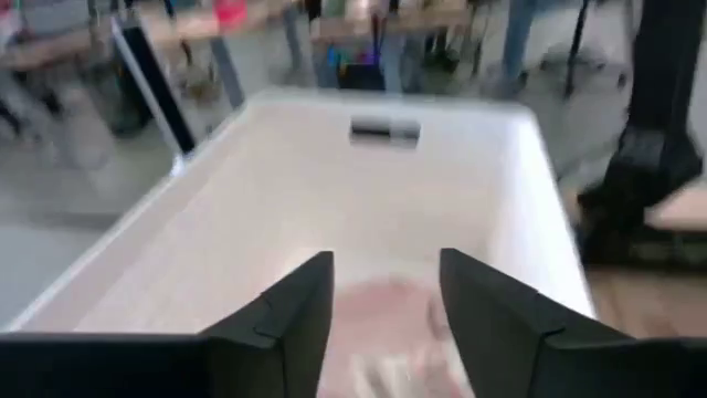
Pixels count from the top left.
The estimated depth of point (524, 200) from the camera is 0.319 m.
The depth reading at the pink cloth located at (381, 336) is 0.387 m.
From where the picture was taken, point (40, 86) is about 2.907 m away.
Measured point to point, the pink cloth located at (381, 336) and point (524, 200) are 0.203 m apart.
